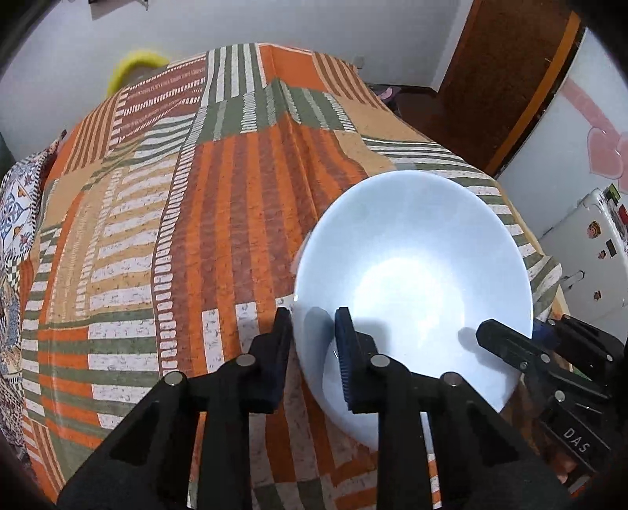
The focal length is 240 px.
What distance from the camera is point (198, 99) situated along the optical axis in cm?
28.6

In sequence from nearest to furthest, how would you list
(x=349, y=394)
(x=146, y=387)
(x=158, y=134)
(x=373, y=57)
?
(x=349, y=394), (x=146, y=387), (x=158, y=134), (x=373, y=57)

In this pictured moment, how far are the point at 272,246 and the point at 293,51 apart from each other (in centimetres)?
46.3

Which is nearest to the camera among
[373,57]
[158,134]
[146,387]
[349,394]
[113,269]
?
[349,394]

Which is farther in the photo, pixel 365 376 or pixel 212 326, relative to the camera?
pixel 212 326

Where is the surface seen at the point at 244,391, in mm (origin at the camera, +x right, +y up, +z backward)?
(-22, -44, -65)

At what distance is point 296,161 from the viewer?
187 mm

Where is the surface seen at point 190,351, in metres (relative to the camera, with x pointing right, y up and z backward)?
(-0.076, -0.060, -0.124)

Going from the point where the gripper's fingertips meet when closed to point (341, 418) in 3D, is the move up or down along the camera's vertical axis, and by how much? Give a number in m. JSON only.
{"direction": "down", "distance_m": 0.032}

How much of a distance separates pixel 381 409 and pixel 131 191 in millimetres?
273

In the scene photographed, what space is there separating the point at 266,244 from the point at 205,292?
0.05 meters

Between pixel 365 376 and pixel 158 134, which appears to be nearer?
pixel 365 376

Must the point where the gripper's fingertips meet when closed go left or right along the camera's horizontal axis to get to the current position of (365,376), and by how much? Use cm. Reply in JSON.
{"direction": "right", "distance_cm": 1.7}

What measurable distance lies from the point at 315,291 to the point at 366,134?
22.8cm

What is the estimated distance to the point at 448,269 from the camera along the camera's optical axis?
0.487 feet

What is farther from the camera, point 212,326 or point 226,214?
point 226,214

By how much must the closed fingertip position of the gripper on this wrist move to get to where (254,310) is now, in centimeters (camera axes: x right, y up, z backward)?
(-3.4, 0.3, -0.1)

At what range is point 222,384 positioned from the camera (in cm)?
6.3

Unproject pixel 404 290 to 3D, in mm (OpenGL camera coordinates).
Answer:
(59, -25, -150)

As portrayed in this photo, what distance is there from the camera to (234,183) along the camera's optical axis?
18.2cm

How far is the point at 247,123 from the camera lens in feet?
0.77

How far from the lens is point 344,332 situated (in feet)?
0.31

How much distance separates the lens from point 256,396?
65mm

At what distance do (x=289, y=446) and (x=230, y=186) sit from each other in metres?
0.18

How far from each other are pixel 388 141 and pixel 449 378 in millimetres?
273

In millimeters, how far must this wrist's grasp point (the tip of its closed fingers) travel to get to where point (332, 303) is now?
13

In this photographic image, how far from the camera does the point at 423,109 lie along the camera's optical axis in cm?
149.0
